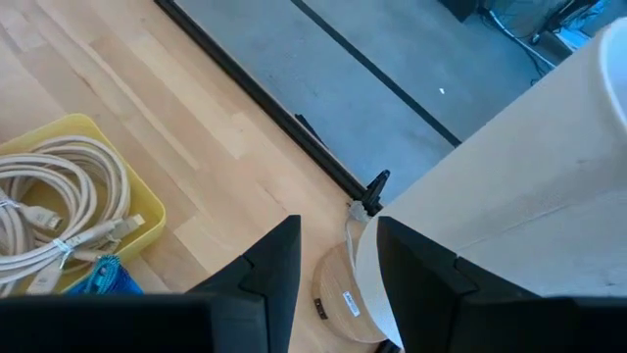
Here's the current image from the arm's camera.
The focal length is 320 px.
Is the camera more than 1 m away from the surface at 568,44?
Yes
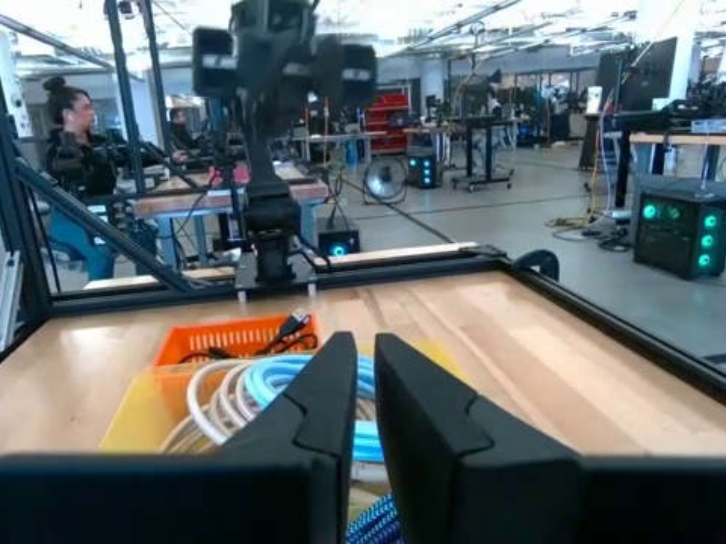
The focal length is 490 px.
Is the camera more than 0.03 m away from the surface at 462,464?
Yes
